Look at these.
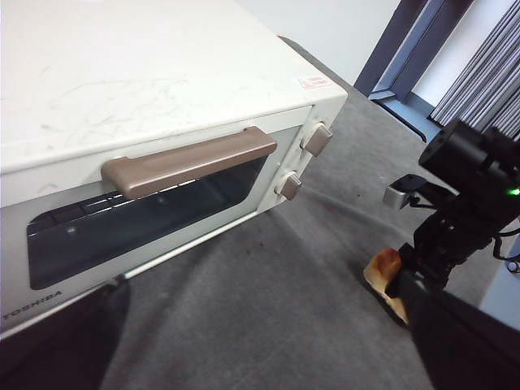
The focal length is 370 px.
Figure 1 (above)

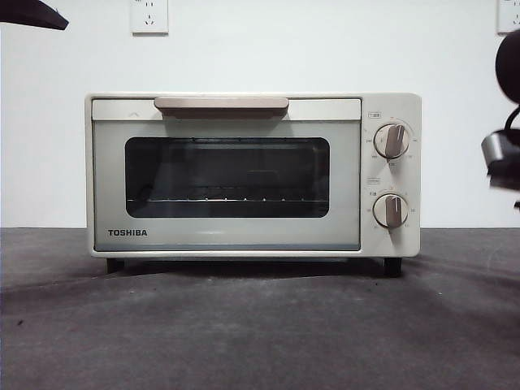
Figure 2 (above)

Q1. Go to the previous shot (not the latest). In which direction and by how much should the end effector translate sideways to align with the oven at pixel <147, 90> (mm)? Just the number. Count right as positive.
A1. -84

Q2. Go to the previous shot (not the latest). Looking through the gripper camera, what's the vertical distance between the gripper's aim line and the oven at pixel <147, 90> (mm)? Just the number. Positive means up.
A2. 49

